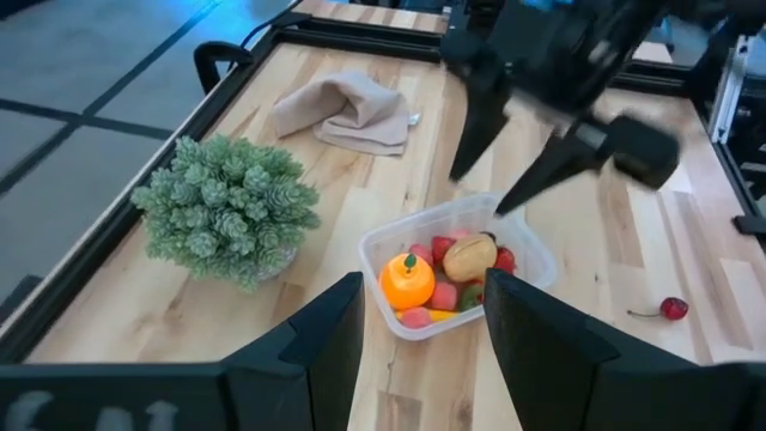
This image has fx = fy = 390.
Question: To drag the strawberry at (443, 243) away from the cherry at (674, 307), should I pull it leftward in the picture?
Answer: Yes.

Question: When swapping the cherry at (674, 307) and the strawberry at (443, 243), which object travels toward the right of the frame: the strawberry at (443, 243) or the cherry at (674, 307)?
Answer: The strawberry.

